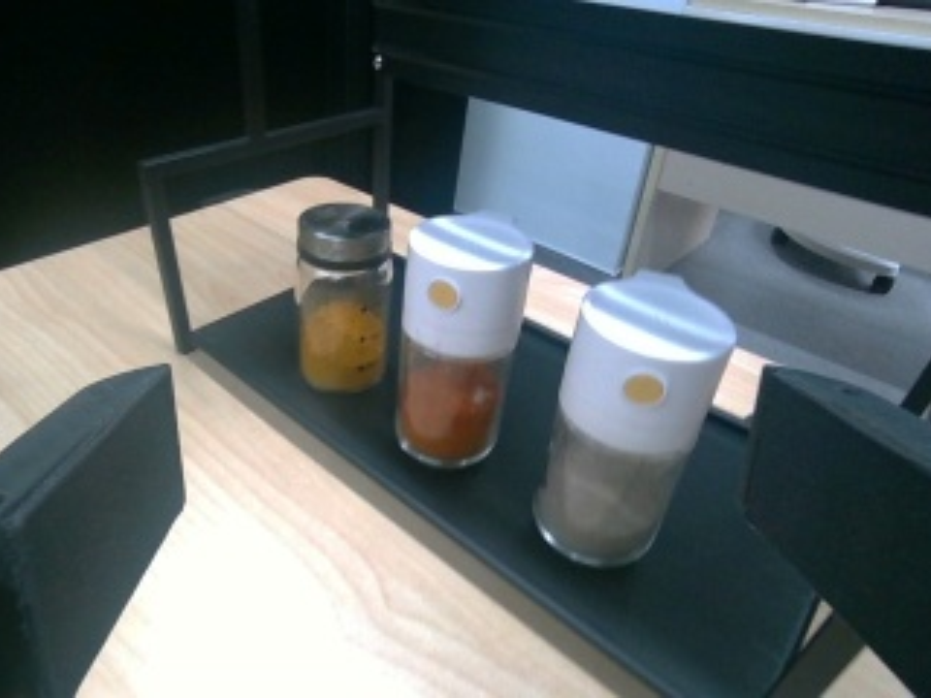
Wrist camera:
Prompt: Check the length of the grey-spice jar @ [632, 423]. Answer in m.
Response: 0.146 m

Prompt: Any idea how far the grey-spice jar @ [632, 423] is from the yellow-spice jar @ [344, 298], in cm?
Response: 19.7 cm

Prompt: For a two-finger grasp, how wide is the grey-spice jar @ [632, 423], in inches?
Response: 2.5 in

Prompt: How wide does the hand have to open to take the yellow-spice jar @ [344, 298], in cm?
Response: 5.8 cm

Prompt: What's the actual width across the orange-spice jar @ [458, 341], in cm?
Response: 5.9 cm

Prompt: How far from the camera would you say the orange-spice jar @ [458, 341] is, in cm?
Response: 32.0 cm

